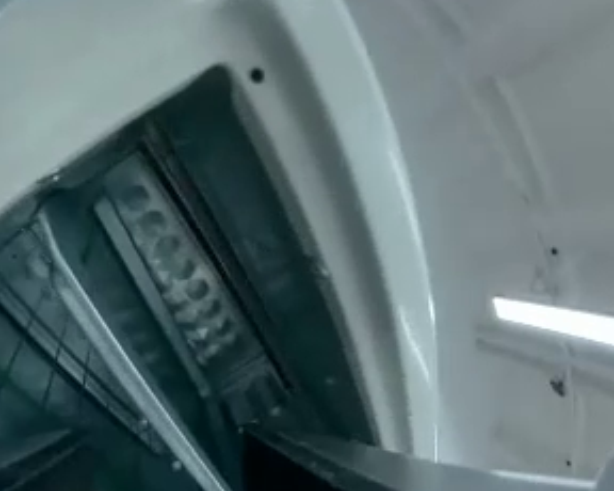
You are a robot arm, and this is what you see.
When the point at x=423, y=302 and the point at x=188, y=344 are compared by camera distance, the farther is the point at x=188, y=344.
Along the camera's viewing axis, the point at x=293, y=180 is 7.4 cm out.
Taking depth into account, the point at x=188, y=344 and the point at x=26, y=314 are 18.2 cm apart.
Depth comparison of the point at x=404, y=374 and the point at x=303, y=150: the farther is the point at x=404, y=374.
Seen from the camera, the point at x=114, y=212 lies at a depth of 25.0 cm.
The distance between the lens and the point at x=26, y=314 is 21.8 cm.
